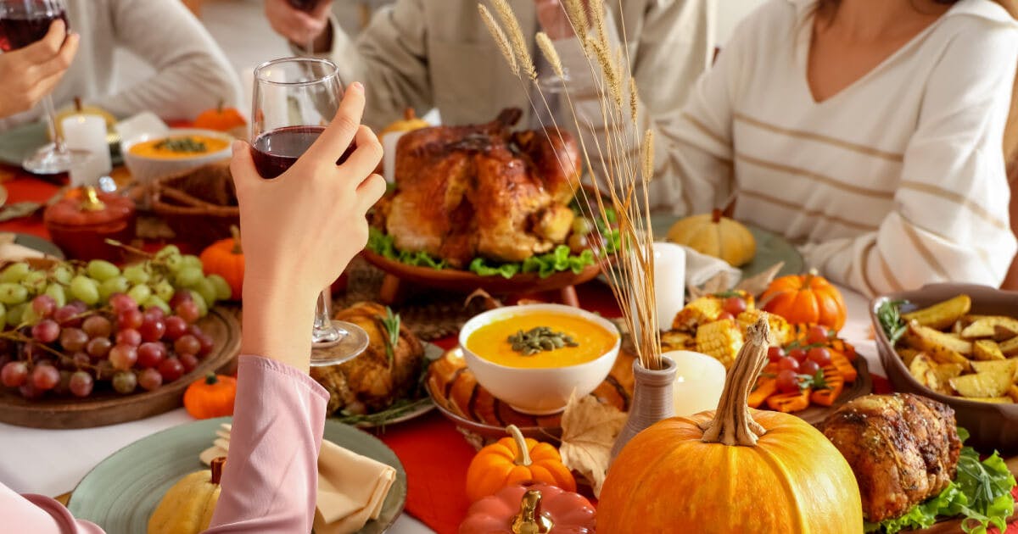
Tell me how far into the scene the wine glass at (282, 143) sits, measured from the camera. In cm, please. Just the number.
91.5
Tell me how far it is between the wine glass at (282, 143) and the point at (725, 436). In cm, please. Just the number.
34.0
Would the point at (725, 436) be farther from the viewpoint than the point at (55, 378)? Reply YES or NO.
NO
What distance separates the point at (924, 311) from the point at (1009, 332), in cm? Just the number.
7.6
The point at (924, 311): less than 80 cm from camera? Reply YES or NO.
NO
